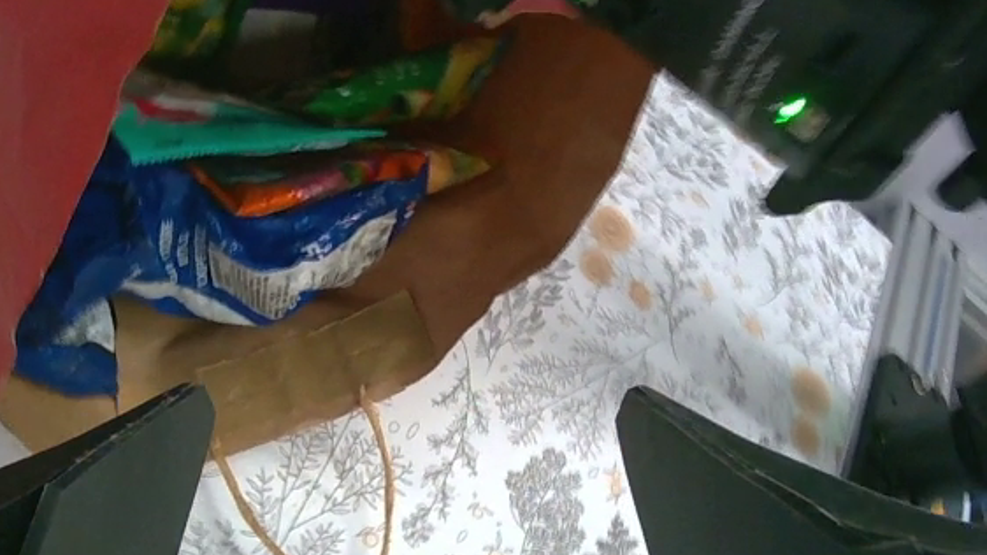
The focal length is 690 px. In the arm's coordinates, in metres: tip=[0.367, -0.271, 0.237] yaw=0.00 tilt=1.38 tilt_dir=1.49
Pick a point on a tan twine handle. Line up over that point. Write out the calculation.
Tan twine handle: at (278, 554)
Spot straight below the gripper: (247, 551)
Gap right in the picture ~ 0.014 m
Gap up in the picture ~ -0.001 m
Picture right, in the arm's axes = (cos(yaw), sin(yaw)) = (cos(0.00), sin(0.00)) = (1.000, 0.000)
Picture up, in the arm's axes = (-sin(yaw), cos(yaw)) = (0.000, 1.000)
Move = gap right * picture right + gap up * picture up = 0.014 * (1.000, 0.000) + (-0.001) * (0.000, 1.000) = (0.014, -0.001) m
Target = tip + move = (0.367, -0.271) + (0.014, -0.001) = (0.381, -0.272) m
Length of the move = sqrt(0.014**2 + (-0.001)**2) = 0.014 m
Lined up already (within 0.02 m)? 0.014 < 0.02, so yes
